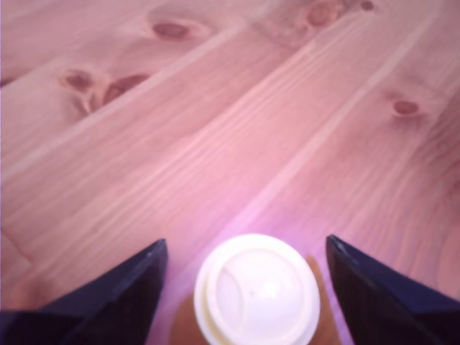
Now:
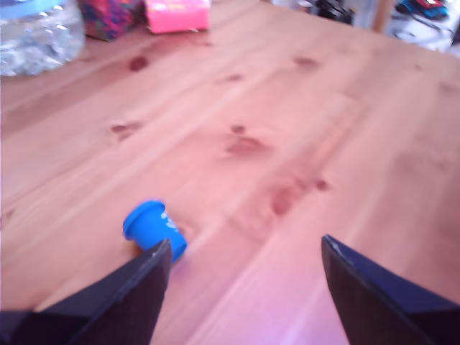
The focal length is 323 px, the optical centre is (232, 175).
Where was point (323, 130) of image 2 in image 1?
out of view
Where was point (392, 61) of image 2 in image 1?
out of view
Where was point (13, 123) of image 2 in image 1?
out of view
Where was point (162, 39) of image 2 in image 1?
out of view
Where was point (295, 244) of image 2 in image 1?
[335, 57]
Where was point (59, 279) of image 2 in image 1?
[43, 57]
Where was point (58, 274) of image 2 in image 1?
[42, 52]
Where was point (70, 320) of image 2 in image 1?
on the gripper
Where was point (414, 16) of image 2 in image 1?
out of view
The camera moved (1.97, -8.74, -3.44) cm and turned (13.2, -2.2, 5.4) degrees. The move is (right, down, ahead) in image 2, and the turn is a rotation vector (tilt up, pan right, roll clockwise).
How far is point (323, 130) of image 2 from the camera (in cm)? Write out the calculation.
Same point in image 1: out of view, so can't triangulate
Depth ≈ 35.3 cm
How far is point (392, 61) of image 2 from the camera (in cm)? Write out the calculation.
Same point in image 1: out of view, so can't triangulate
Depth ≈ 46.0 cm
